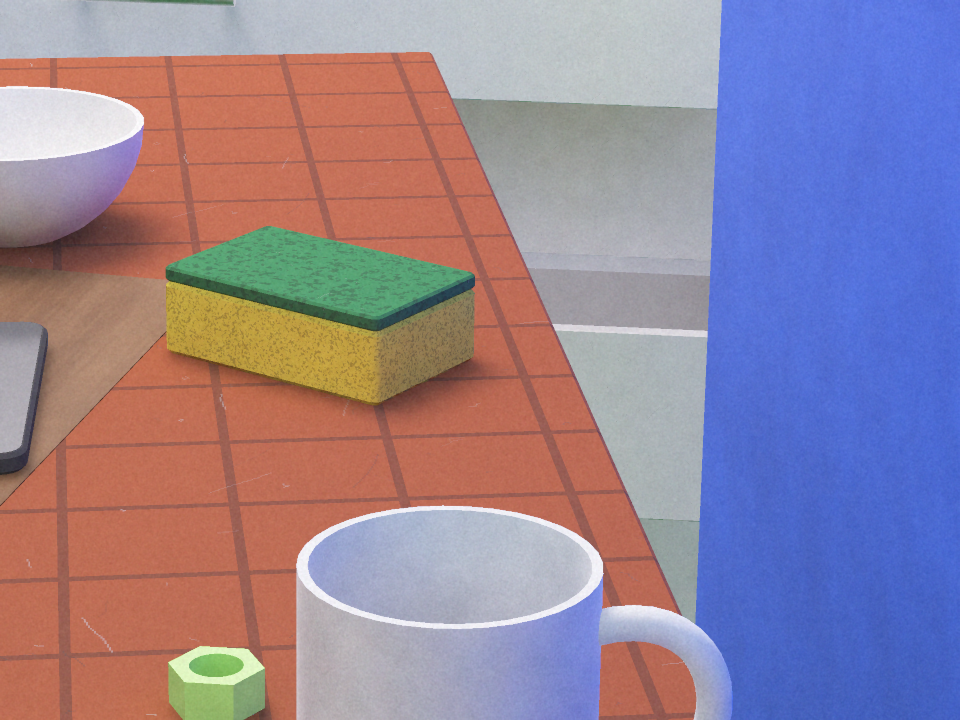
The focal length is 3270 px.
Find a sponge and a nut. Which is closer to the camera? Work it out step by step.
Sponge: pixel (320, 314), depth ≈ 123.9 cm
Nut: pixel (216, 684), depth ≈ 97.8 cm
Comparison: 97.8 < 123.9
Closer: nut
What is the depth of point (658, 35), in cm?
220.8
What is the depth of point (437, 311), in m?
1.257
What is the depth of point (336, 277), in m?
1.268
